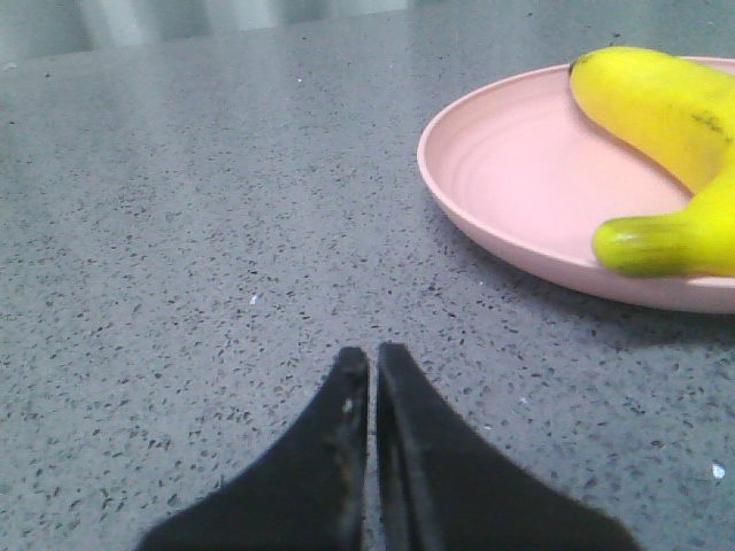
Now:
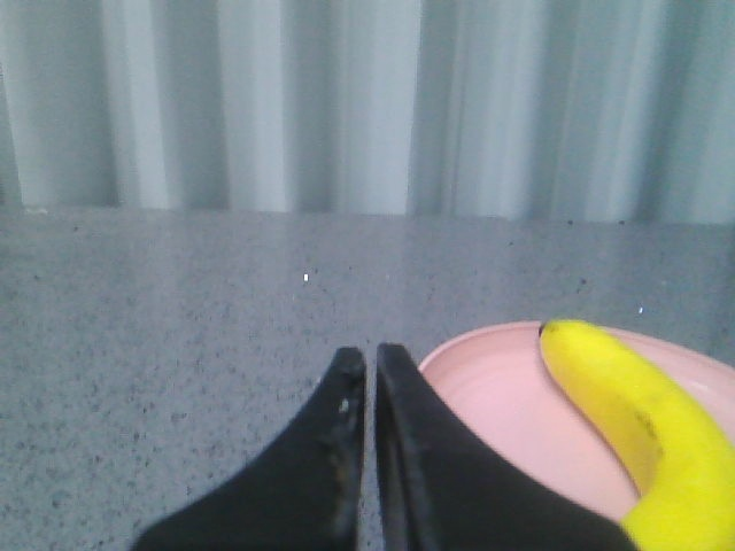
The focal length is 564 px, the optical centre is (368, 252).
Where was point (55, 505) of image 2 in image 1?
[52, 307]
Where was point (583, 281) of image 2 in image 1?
[617, 35]
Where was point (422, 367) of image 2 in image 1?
[434, 124]
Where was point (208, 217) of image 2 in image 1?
[187, 44]
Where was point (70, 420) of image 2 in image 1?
[60, 235]
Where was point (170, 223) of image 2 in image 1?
[147, 55]
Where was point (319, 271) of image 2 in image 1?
[315, 73]
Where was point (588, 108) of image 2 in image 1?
out of view
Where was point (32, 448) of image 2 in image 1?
[23, 263]
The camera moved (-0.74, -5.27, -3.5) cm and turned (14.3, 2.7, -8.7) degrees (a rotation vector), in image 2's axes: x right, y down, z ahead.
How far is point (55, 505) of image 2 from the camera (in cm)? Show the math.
Match in image 1: (52, 307)
Lens distortion: small
With the camera's turn undone = (52, 307) rotated by (-14.3, -2.7, 8.7) degrees = (-16, 403)
Shift in y = 403 - 505 = -102 px
Pixels from centre = 403 - 252 = 151 px
Depth = (focal length * move down - pixels from centre * move ahead) / shift = (564 * (-5.27) - 151 * (-3.5)) / (-102) = (-2972.28 - (-528.5)) / (-102) = -2443.78 / (-102) = 24.0 cm
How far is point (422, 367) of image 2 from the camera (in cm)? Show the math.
Match in image 1: (434, 124)
Lens distortion: small
With the camera's turn undone = (434, 124) rotated by (-14.3, -2.7, 8.7) degrees = (414, 276)
Shift in y = 276 - 367 = -91 px
Pixels from centre = 276 - 252 = 24 px
Depth = (focal length * move down - pixels from centre * move ahead) / shift = (564 * (-5.27) - 24 * (-3.5)) / (-91) = (-2972.28 - (-84)) / (-91) = -2888.28 / (-91) = 31.7 cm
